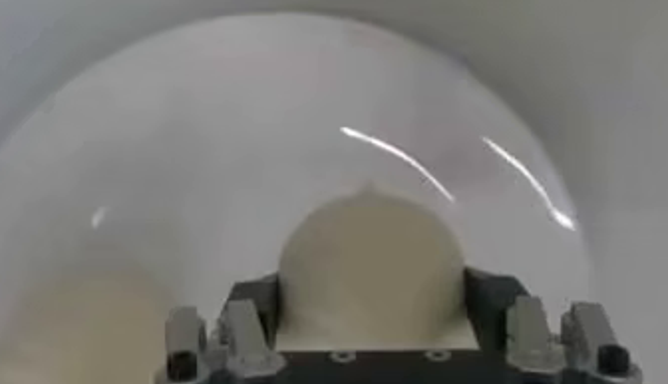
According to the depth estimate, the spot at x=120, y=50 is 11.6 in from the camera.
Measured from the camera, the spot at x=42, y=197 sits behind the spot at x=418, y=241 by 2.1 in.
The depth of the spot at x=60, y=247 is 11.4 in.
